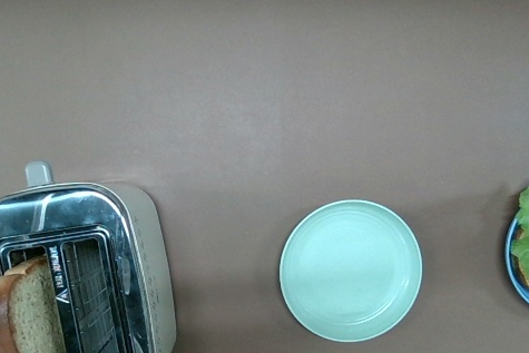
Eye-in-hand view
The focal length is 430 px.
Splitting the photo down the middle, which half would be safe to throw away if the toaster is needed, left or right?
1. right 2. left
1
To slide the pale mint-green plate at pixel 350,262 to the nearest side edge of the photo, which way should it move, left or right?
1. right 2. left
1
